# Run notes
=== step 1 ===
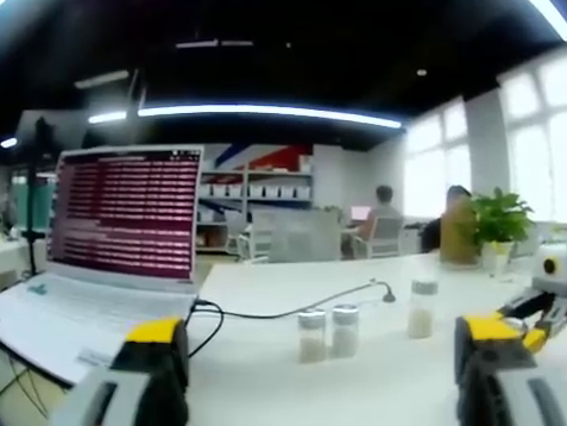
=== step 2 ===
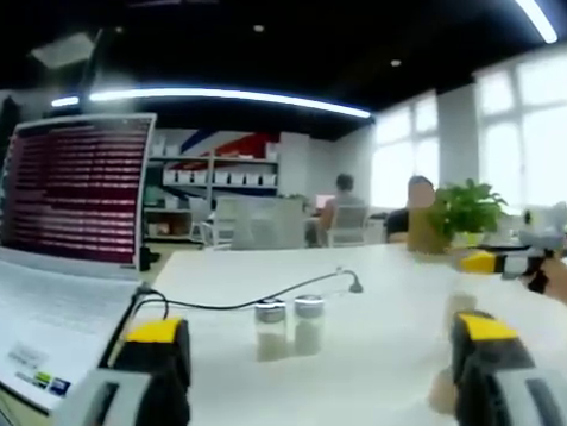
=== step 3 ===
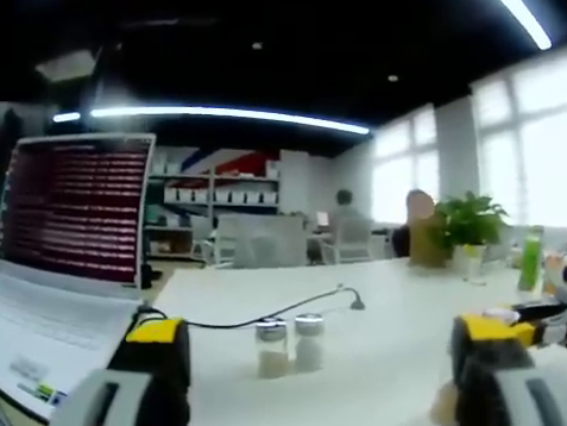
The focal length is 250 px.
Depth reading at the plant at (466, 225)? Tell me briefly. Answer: Around 0.82m.
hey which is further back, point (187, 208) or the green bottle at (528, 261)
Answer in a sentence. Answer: I think point (187, 208).
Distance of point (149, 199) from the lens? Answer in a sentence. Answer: The camera is 3.23m from point (149, 199).
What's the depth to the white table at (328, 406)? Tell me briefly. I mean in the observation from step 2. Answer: 0.23m or so.
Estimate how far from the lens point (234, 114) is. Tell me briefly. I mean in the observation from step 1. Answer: Maybe 4.69m.
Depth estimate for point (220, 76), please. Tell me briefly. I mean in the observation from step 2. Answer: About 3.29m from the camera.
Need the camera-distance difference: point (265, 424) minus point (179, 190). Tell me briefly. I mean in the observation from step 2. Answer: Roughly -4.49m.
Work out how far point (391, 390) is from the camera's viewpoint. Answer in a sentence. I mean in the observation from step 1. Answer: Point (391, 390) sits about 0.26m away.
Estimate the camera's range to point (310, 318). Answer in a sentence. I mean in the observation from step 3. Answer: That's 0.35m.
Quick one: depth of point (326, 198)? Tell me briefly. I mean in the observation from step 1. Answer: 5.05m.
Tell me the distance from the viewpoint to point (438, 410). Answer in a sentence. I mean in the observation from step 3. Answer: It's 0.17m away.
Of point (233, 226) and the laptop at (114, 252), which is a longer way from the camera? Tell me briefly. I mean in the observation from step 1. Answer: point (233, 226)
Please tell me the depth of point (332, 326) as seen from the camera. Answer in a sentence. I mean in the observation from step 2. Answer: Its depth is about 0.44m.
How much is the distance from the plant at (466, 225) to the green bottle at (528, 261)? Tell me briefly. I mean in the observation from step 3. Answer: 0.35m
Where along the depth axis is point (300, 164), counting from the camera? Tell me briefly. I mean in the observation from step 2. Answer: Estimated at 5.09m.
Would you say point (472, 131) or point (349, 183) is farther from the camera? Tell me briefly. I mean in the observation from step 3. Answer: Point (349, 183).
